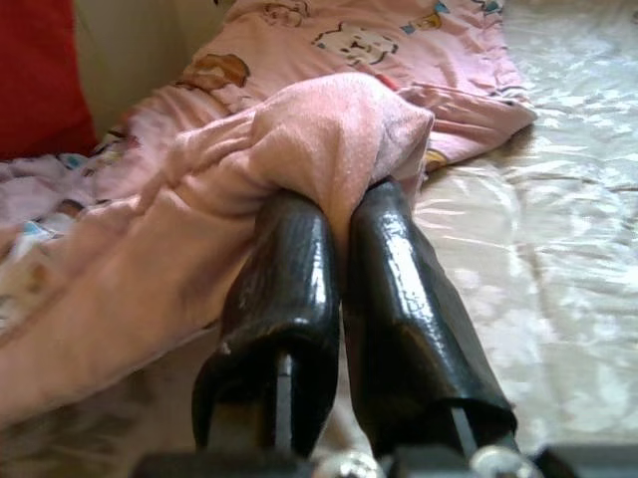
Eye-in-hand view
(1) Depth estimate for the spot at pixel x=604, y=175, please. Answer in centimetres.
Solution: 56.1 centimetres.
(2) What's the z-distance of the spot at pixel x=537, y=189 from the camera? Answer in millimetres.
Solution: 546 millimetres.
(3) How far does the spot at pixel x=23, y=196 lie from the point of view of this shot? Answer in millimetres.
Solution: 541 millimetres.
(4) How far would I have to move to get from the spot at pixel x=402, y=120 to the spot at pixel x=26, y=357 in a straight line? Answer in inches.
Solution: 7.5 inches.
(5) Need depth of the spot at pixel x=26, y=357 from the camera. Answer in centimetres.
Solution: 17.8 centimetres.
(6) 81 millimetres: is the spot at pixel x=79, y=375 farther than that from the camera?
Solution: Yes.
